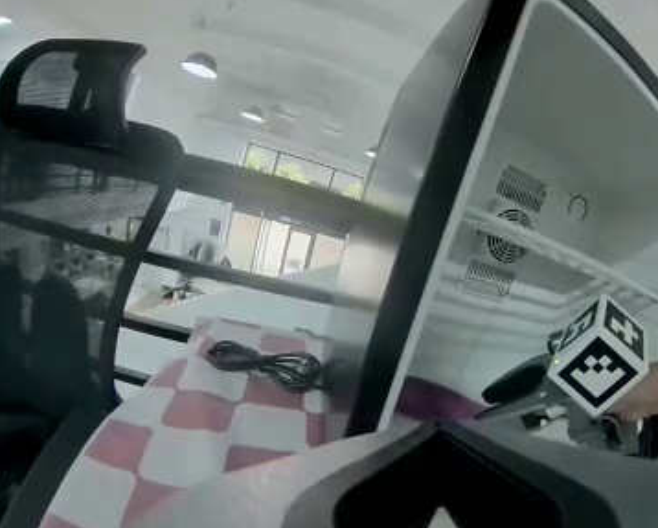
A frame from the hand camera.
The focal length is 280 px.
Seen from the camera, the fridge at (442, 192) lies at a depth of 139mm.
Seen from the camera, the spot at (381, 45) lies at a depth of 3319mm.
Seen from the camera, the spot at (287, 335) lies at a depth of 578mm.
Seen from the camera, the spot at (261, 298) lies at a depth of 711mm.
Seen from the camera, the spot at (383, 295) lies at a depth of 156mm.
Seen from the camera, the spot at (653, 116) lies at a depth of 121mm.
